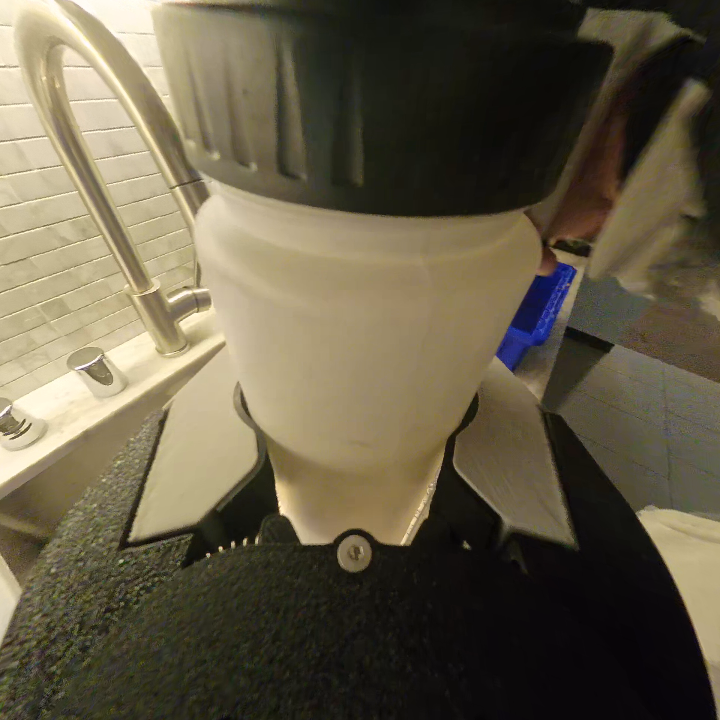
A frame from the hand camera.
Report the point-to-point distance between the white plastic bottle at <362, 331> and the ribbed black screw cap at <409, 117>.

2.5cm

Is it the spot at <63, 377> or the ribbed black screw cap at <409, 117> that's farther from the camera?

the spot at <63, 377>

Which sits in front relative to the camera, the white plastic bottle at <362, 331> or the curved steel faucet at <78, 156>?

the white plastic bottle

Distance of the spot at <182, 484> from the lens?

6.7cm

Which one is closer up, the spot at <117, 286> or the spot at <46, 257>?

the spot at <46, 257>

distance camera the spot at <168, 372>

47.4cm

